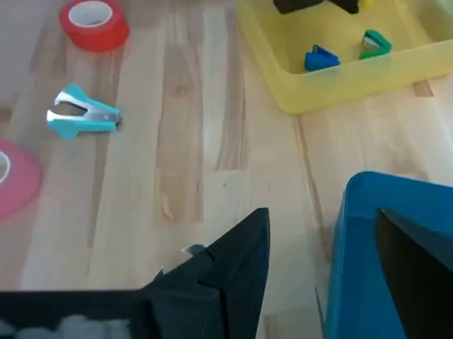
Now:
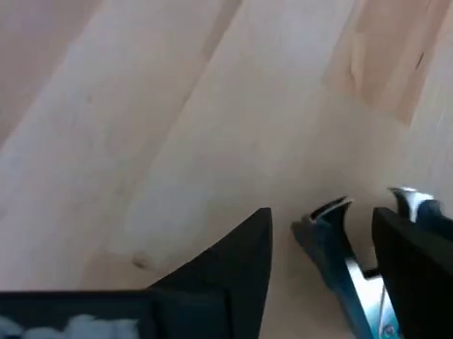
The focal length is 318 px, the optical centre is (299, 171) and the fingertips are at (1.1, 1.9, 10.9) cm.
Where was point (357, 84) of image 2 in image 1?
[170, 217]
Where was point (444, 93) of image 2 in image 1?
[216, 196]
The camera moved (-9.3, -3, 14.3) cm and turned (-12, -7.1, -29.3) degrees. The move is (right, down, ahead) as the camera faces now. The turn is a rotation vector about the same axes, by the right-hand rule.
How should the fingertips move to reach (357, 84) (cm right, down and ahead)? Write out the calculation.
Same point in image 1: (170, 217)
Lens distortion: small
Corrected for the turn = (170, 217) rotated by (12, 7.1, 29.3) degrees = (222, 95)
Parallax in x = 222 - 357 = -135 px
Pixels from centre = 222 - 299 = -77 px
Depth = (focal length * move right - pixels from centre * move ahead) / parallax = (318 * (-9.3) - (-77) * 14.3) / (-135) = (-2957.4 - (-1101.1)) / (-135) = -1856.3 / (-135) = 13.8 cm
Right of the camera = (x - centre x) * depth / focal length = (357 - 299) * 13.8 / 318 = 2.5 cm
Down from the camera = (y - centre y) * depth / focal length = (84 - 171) * 13.8 / 318 = -3.8 cm
Offset = (right, down, depth) - fingertips = (2.5, -3.8, 13.8) - (1.1, 1.9, 10.9) = (1.4, -5.7, 2.9) cm
Between the fingers? no
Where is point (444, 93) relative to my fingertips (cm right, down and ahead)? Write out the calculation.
Same point in image 1: (216, 196)
Lens distortion: small
Corrected for the turn = (216, 196) rotated by (12, 7.1, 29.3) degrees = (269, 98)
Parallax in x = 269 - 444 = -175 px
Pixels from centre = 269 - 299 = -30 px
Depth = (focal length * move right - pixels from centre * move ahead) / parallax = (318 * (-9.3) - (-30) * 14.3) / (-175) = (-2957.4 - (-429)) / (-175) = -2528.4 / (-175) = 14.4 cm
Right of the camera = (x - centre x) * depth / focal length = (444 - 299) * 14.4 / 318 = 6.6 cm
Down from the camera = (y - centre y) * depth / focal length = (93 - 171) * 14.4 / 318 = -3.5 cm
Offset = (right, down, depth) - fingertips = (6.6, -3.5, 14.4) - (1.1, 1.9, 10.9) = (5.5, -5.4, 3.5) cm
Between the fingers? no
